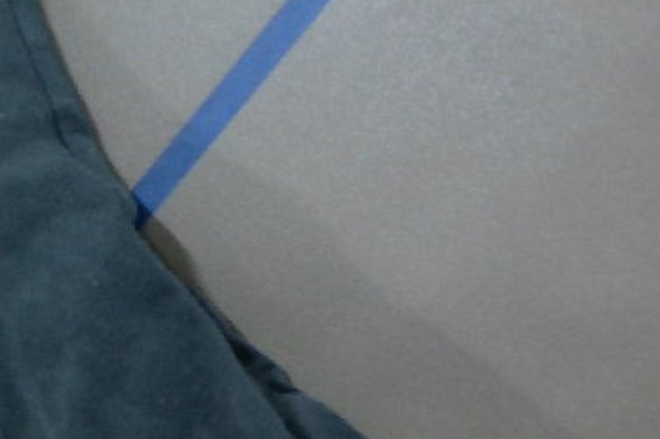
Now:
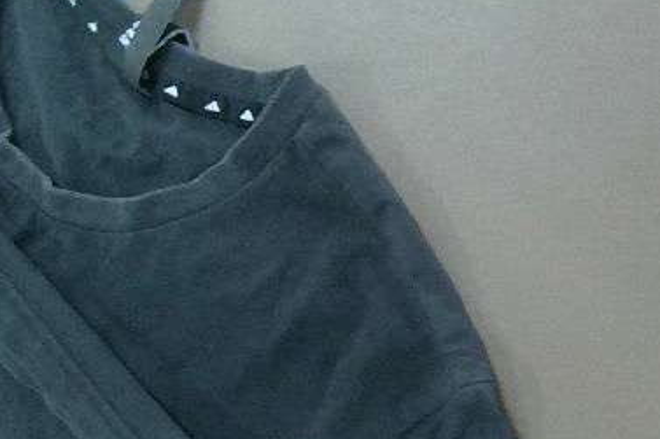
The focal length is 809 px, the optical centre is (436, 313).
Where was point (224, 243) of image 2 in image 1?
out of view
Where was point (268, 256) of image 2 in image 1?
out of view
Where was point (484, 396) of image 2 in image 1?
out of view
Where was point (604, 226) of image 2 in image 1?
out of view
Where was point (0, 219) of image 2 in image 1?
out of view
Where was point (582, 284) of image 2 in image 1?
out of view
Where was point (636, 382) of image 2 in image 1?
out of view
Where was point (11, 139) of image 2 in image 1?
out of view
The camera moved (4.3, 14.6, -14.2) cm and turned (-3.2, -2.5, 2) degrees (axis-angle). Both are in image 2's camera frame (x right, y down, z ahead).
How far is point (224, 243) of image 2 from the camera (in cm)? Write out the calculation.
Same point in image 1: out of view, so can't triangulate
Estimated depth ≈ 34.0 cm
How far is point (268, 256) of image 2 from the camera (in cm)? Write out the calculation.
Same point in image 1: out of view, so can't triangulate
Estimated depth ≈ 33.4 cm
